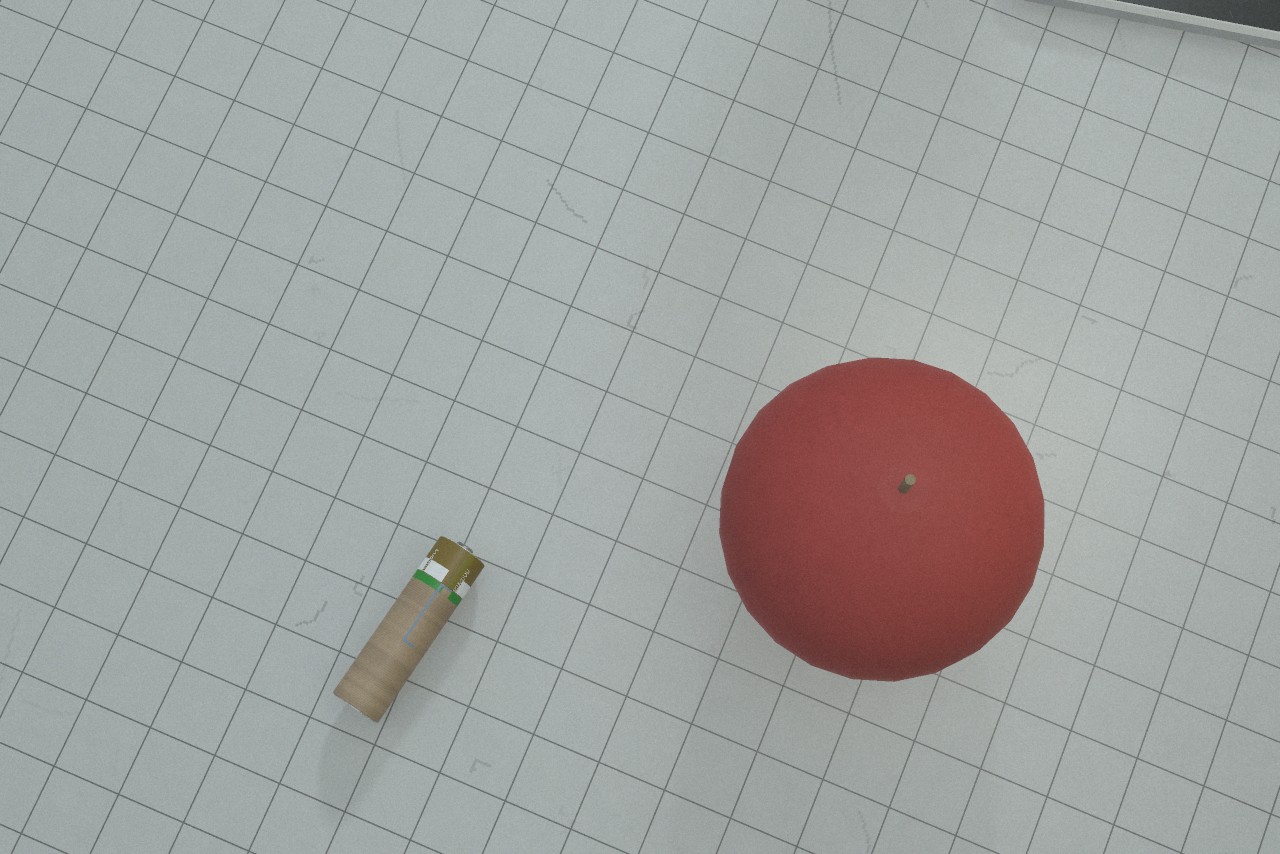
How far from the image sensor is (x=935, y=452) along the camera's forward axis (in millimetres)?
448

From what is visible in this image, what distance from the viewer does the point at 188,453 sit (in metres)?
0.52

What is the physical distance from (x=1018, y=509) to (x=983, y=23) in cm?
16.9

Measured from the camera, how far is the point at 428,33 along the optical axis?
1.803 feet

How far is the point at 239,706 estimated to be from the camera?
1.653ft

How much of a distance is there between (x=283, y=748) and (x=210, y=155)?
0.551 ft

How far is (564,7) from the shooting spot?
0.55 metres

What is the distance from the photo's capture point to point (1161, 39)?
1.817ft

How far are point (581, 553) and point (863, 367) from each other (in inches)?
3.86

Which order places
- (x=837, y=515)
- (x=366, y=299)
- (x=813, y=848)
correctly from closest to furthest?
1. (x=837, y=515)
2. (x=813, y=848)
3. (x=366, y=299)

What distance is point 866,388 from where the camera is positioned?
18.04 inches

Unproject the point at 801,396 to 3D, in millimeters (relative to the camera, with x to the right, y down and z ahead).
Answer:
(39, -7, 465)

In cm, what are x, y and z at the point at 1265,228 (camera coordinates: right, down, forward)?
(17.7, -5.6, 54.1)

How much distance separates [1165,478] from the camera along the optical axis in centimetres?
52.3

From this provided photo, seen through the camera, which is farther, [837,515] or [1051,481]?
[1051,481]

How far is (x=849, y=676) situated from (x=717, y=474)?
0.07m

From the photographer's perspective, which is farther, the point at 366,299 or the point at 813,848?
the point at 366,299

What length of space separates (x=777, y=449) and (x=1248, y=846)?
0.17m

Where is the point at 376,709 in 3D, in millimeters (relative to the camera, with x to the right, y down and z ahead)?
(-68, 73, 493)

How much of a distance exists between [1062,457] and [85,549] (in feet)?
0.87

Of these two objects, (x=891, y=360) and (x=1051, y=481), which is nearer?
(x=891, y=360)

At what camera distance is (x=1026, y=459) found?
1.521 ft

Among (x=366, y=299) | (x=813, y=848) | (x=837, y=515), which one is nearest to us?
(x=837, y=515)
